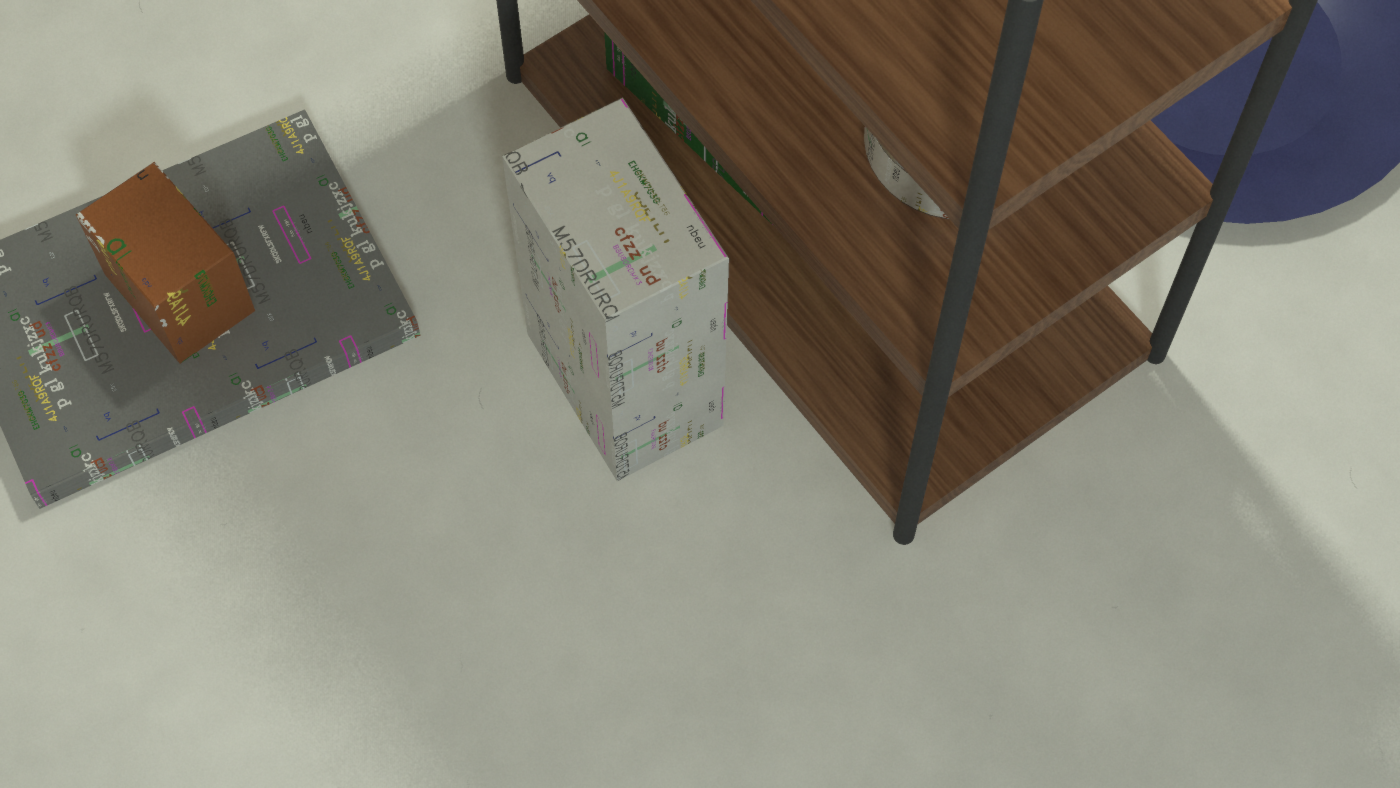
> How far does the camera sit from the surface at [1330, 131]?
approx. 49.0in
> What's the distance to the book at [119, 373] from the camera position?
approx. 46.0in
> Say the depth of the box at [167, 262].
approx. 44.2in
> What distance separates the surface at [773, 229] from the camera?
approx. 47.5in
> How far away from the viewer does the surface at [106, 251] sit?
approx. 44.3in
> How much is the distance from the surface at [172, 389] to the box at [167, 262]?
approx. 3.0in
